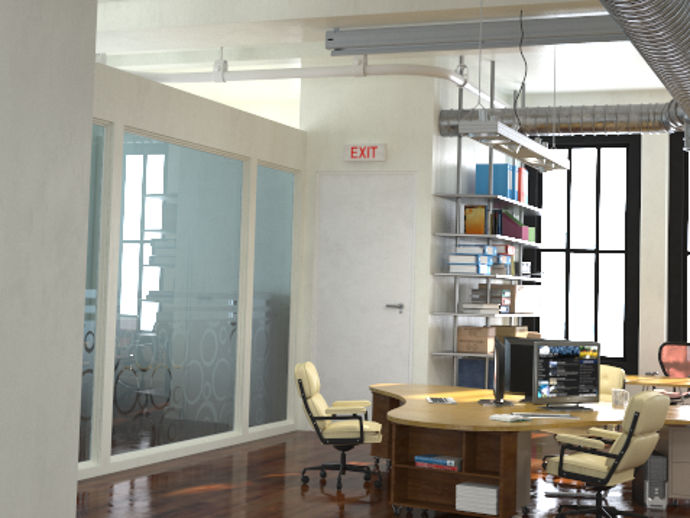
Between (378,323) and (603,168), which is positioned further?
(603,168)

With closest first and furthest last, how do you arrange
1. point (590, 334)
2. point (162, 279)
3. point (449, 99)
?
point (162, 279)
point (449, 99)
point (590, 334)

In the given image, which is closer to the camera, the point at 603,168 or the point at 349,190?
the point at 349,190

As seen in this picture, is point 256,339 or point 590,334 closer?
point 256,339

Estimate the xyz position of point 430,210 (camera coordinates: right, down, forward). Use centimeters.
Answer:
(94, -55, 1469)

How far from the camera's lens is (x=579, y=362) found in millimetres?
11013

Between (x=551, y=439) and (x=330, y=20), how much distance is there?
20.3 feet

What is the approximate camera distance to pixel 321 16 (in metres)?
11.7

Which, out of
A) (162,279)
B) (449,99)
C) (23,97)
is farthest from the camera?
(449,99)

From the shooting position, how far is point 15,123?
692cm

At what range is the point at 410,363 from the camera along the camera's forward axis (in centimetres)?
1473

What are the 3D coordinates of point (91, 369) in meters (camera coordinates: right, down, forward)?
(-2.16, 0.95, 10.85)

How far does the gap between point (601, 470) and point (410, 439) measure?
1438 mm

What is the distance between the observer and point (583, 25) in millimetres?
11410

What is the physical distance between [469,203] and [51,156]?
907 centimetres

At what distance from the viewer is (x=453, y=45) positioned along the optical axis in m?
11.8

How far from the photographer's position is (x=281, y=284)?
1478cm

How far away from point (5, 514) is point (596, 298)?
1231 cm

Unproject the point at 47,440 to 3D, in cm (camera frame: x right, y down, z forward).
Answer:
(-172, 105, 732)

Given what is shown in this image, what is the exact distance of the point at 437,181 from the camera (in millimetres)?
14906

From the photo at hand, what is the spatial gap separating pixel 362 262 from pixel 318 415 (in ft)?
14.2

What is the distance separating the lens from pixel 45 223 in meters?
7.23

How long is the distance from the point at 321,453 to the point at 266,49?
476 cm
